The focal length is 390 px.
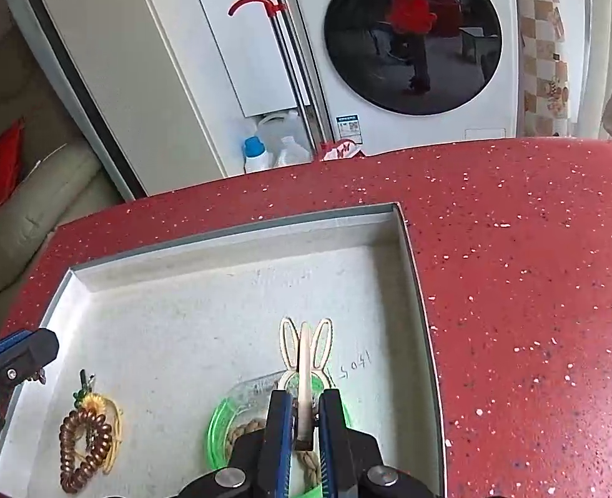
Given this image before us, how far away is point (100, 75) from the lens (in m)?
0.792

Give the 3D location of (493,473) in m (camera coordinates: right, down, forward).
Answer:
(0.095, 0.107, 0.150)

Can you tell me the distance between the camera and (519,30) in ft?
2.910

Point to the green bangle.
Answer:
[222,428]

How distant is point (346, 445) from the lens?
0.261 feet

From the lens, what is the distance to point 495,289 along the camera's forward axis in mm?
229

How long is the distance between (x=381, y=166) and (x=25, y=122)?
139.3 centimetres

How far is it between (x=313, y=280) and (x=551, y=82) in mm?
1184

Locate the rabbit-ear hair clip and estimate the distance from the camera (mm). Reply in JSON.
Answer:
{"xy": [305, 355], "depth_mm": 137}

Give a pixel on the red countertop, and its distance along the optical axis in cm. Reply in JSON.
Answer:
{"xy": [592, 348], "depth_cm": 17.9}

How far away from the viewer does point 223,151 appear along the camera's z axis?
100.3 cm

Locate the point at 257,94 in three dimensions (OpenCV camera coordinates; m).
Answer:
(-0.151, -0.498, 1.156)

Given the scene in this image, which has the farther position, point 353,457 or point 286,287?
point 286,287

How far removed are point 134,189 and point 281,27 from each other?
62.5 centimetres

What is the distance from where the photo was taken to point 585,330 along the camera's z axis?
0.189 m

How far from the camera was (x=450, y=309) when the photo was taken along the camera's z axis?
22.6 cm

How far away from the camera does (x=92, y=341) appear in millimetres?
281

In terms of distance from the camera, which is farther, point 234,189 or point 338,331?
point 234,189

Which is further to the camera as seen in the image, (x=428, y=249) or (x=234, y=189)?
(x=234, y=189)

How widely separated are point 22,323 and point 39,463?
194 millimetres
